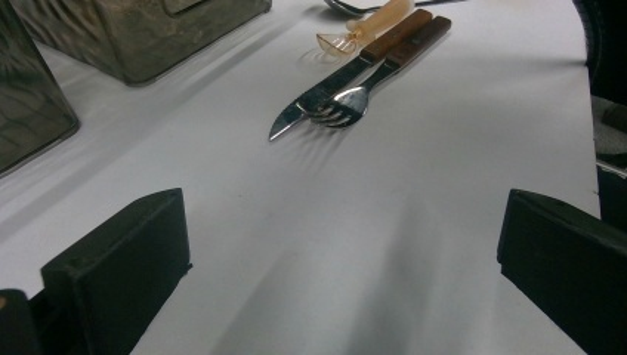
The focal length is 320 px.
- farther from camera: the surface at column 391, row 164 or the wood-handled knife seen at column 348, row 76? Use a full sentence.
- Comparing the surface at column 391, row 164 with the wood-handled knife seen at column 348, row 76, the object at greater depth is the wood-handled knife seen at column 348, row 76.
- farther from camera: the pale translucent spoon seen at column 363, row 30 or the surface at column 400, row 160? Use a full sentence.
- Comparing the pale translucent spoon seen at column 363, row 30 with the surface at column 400, row 160, the object at greater depth is the pale translucent spoon seen at column 363, row 30.
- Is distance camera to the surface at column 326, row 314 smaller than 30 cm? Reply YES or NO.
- YES.
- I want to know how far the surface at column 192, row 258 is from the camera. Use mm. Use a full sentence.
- Relative to the camera, the surface at column 192, row 258 sits at a depth of 134 mm.
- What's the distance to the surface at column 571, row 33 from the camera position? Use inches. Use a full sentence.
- From the viewpoint of this photo, the surface at column 571, row 33 is 12.0 in away.
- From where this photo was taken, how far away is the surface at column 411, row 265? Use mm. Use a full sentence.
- Along the camera's viewing axis, the surface at column 411, row 265 is 141 mm out.
